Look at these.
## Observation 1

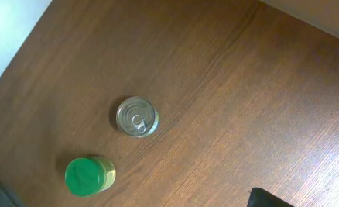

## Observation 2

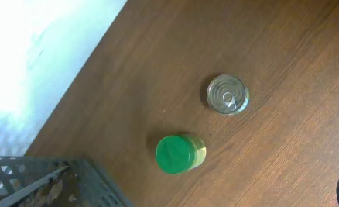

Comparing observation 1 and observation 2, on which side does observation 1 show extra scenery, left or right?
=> right
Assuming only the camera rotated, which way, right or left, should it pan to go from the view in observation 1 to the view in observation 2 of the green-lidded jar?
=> left
